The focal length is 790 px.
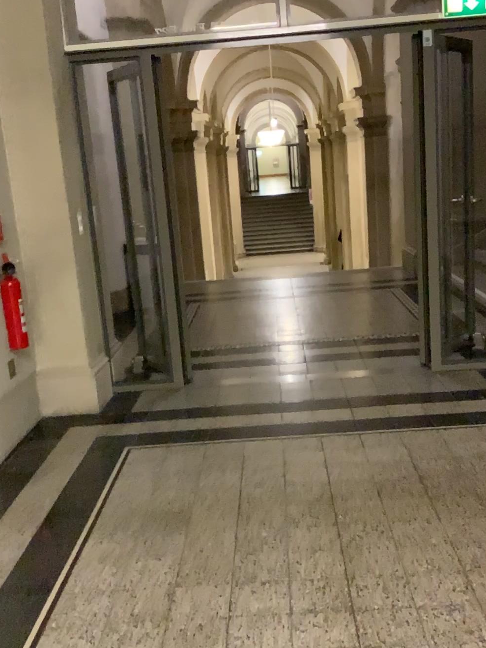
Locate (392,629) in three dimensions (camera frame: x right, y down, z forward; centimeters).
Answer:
(46, 93, 239)

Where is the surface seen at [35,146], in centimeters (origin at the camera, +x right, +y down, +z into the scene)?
(-120, -102, 454)

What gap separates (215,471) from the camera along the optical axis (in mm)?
3757

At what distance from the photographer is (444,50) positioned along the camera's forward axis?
186 inches

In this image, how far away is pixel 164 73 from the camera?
4.98m

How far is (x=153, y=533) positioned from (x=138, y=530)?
0.08m

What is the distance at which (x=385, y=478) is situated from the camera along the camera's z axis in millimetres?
3512

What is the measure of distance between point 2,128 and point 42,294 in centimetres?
98

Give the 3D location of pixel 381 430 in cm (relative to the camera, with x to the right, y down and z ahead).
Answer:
(73, 56, 412)

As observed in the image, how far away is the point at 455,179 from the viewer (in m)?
4.92

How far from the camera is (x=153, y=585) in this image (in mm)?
2759

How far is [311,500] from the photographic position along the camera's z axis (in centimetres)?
335

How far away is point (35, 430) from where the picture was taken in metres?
4.62

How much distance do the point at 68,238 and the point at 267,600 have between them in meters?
2.75

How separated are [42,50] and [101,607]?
314 centimetres

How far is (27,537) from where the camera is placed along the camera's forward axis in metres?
3.22

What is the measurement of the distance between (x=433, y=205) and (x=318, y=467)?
6.65ft
